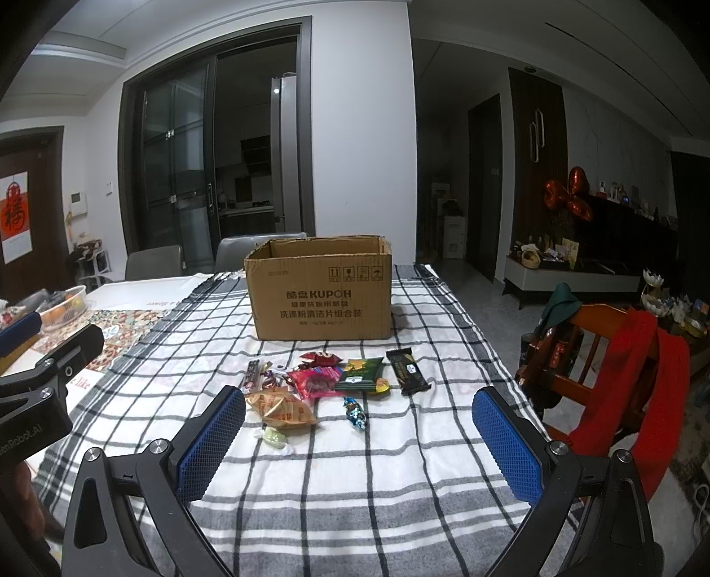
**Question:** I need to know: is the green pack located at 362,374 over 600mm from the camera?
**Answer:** No

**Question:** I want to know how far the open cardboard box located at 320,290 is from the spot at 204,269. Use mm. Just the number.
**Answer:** 1764

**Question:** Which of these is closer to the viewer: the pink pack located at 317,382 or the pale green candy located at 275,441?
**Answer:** pale green candy

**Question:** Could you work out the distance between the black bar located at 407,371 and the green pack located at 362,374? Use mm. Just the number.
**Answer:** 72

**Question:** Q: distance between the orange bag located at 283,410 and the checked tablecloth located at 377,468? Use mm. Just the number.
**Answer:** 118

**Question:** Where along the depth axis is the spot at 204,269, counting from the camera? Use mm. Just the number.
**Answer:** 1832

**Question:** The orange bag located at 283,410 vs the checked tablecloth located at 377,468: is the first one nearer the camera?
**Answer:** No

